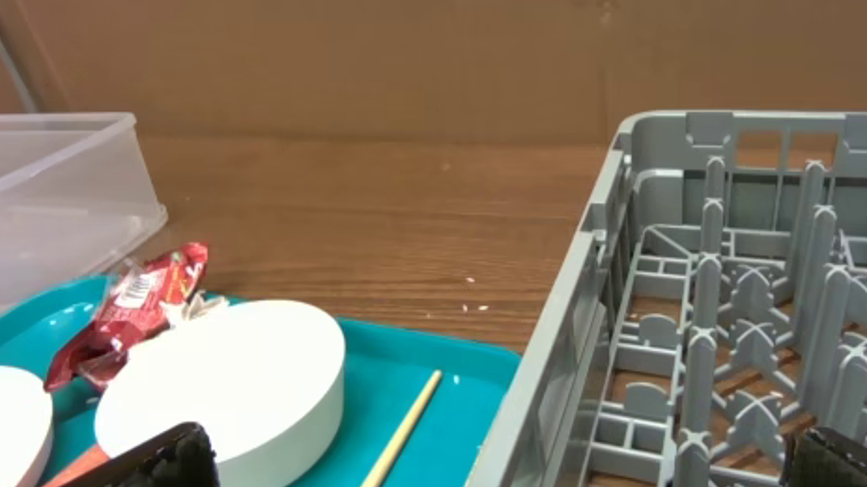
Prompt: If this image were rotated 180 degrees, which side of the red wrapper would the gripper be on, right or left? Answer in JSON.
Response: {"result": "left"}

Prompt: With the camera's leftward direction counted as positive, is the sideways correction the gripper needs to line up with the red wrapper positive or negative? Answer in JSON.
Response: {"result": "positive"}

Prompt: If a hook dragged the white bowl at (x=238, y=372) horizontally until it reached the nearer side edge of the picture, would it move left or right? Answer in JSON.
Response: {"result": "left"}

